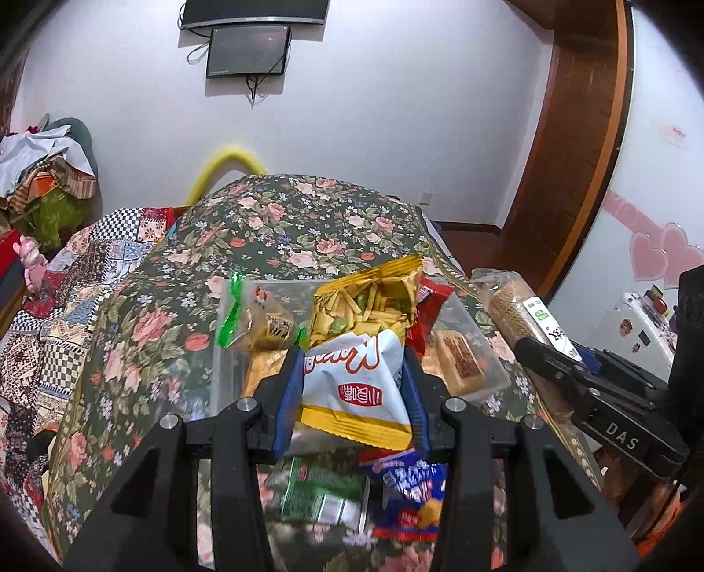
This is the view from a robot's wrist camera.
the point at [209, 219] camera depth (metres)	0.515
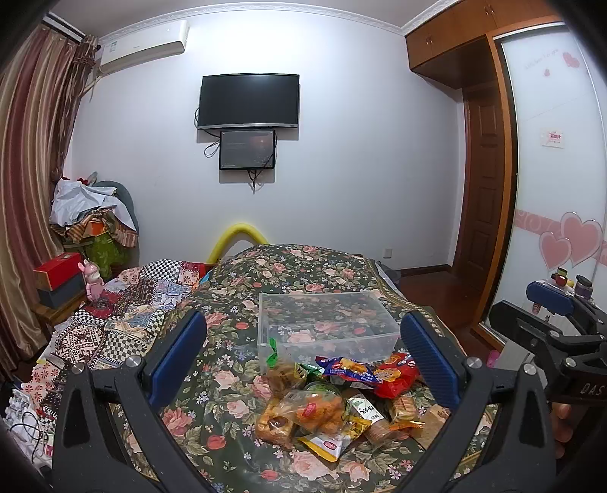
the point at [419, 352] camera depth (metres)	0.091
